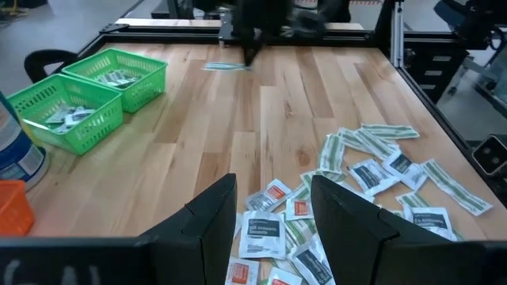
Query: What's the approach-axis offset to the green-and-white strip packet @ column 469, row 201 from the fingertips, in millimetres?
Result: 195 millimetres
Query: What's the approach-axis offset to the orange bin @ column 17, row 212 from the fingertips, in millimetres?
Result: 136 millimetres
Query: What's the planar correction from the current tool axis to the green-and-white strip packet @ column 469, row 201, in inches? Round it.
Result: 11 inches right and 5 inches down
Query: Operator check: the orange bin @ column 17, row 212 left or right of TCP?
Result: left
